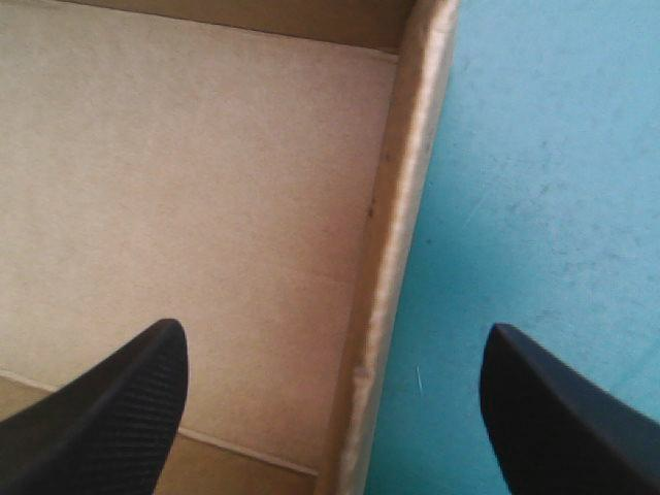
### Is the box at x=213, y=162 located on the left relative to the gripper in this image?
yes

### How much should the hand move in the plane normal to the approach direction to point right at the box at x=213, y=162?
It's 5.1 centimeters to the left and 2.0 centimeters up in the gripper's frame.

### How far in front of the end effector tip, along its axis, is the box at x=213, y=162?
The box at x=213, y=162 is 11.0 centimeters ahead.

